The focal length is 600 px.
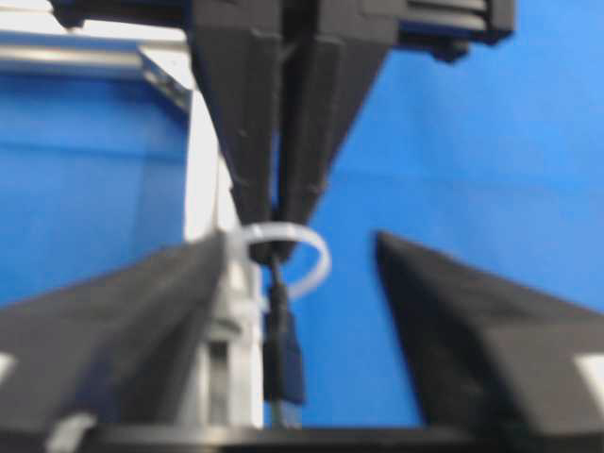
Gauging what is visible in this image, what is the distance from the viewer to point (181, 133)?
301 millimetres

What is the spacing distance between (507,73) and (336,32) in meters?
0.24

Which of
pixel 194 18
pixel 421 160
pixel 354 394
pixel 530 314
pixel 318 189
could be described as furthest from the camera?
pixel 421 160

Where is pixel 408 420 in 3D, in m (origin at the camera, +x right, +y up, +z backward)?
(0.045, -0.075, -0.228)

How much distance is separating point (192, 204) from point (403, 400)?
114 mm

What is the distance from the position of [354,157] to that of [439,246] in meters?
0.06

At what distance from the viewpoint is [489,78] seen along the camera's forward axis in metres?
0.37

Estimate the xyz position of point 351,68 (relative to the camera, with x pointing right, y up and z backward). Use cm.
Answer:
(1.8, 4.5, -17.5)

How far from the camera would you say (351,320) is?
0.824ft

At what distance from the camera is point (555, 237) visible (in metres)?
0.30

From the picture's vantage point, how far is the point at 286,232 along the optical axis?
0.608 feet

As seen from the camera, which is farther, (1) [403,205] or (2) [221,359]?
(1) [403,205]

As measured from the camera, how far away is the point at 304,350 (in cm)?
24.0

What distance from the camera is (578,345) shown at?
7.7 centimetres

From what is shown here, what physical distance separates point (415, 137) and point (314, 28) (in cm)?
16.7

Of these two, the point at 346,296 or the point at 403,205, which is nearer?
the point at 346,296

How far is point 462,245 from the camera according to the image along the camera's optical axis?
0.934 ft

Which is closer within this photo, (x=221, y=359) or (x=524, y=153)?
(x=221, y=359)

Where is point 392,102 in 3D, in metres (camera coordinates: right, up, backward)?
(0.057, 0.068, -0.340)

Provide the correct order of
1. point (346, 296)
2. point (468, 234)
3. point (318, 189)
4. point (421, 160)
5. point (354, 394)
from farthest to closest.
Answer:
point (421, 160)
point (468, 234)
point (346, 296)
point (354, 394)
point (318, 189)

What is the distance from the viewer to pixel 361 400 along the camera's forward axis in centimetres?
23.0

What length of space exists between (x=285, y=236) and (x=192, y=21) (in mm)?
69

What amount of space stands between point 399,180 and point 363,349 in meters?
0.10
